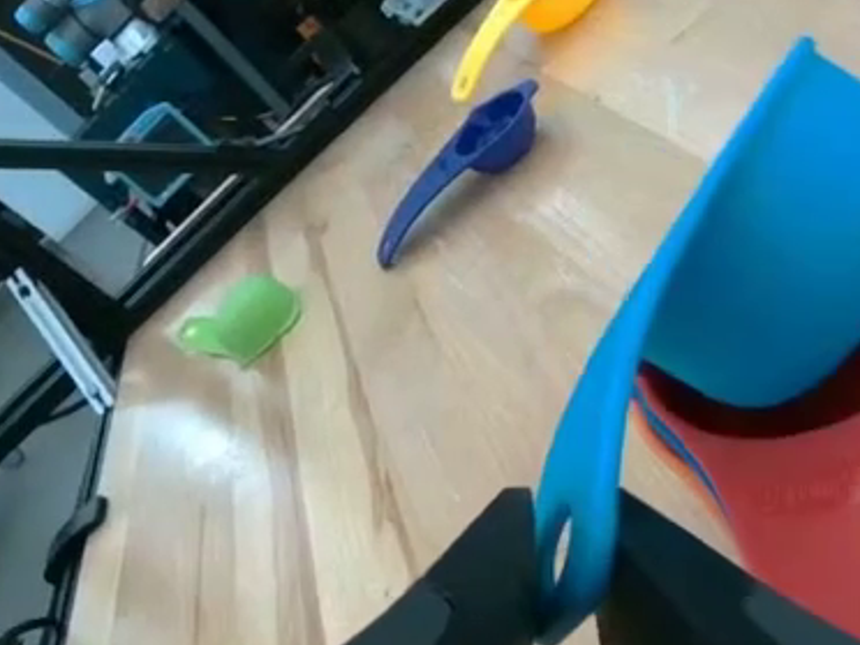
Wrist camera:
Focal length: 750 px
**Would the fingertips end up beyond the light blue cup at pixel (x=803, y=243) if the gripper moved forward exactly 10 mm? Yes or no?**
no

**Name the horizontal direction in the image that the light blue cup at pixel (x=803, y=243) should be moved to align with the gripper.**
left

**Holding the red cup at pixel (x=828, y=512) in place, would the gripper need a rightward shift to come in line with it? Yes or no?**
yes

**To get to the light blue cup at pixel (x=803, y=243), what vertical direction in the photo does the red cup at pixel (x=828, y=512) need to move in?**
up

